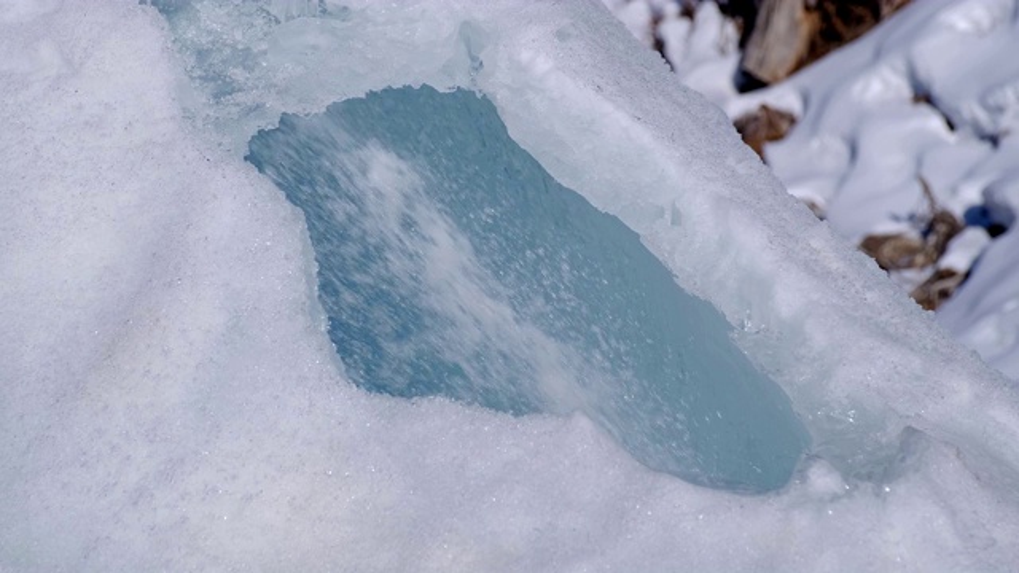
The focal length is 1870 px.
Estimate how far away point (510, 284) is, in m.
3.04
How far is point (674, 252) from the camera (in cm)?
306.8
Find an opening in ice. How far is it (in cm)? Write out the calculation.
Position in the image: (516, 287)
Endpoints: (258, 134), (788, 468)
Size in the image = √((788 − 258)² + (468 − 134)²) = 626 px
Actual size ≈ 101.5 cm
Distance from the camera = focal length × actual size / size in the image = 1870 × 101.5 / 626 = 303.2 cm
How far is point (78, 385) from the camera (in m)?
2.83
